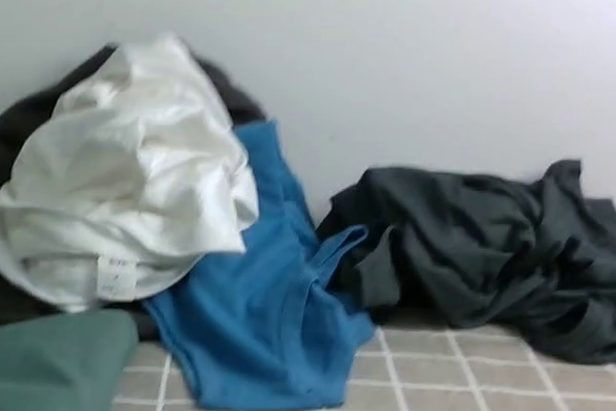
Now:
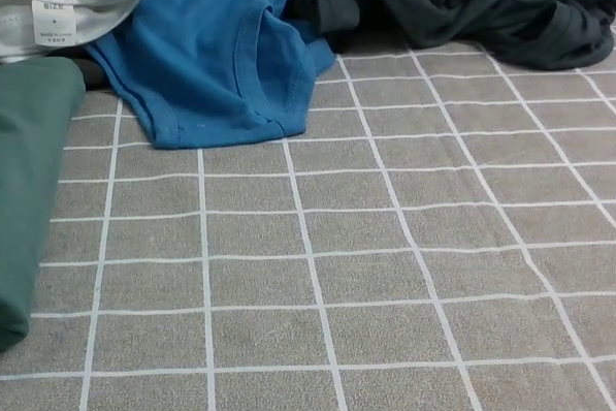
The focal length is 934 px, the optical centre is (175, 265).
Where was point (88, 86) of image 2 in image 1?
[140, 338]
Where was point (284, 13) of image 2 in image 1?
[329, 285]
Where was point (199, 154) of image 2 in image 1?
out of view
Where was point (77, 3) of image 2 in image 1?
[139, 262]
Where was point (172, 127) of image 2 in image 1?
[217, 387]
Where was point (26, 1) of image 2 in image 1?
[93, 257]
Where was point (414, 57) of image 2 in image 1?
[450, 336]
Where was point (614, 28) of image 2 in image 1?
out of view
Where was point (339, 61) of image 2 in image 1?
[379, 333]
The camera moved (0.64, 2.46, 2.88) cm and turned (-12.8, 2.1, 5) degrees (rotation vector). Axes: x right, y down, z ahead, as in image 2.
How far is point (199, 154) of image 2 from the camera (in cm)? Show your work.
Same point in image 1: out of view, so can't triangulate
Estimated depth ≈ 52.1 cm
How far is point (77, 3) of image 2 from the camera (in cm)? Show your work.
Same point in image 1: (139, 262)
Lens distortion: small
Without the rotation = (139, 262) rotated by (12.8, -2.1, -5) degrees = (94, 54)
Disparity in y = 54 - 3 = 51 px
Pixels from centre = 54 - 265 = -211 px
Depth = (focal length × move down - pixels from centre × move ahead) / disparity = (934 × 2.46 - (-211) × 2.88) / 51 = (2297.64 - (-607.68)) / 51 = 2905.32 / 51 = 57.0 cm
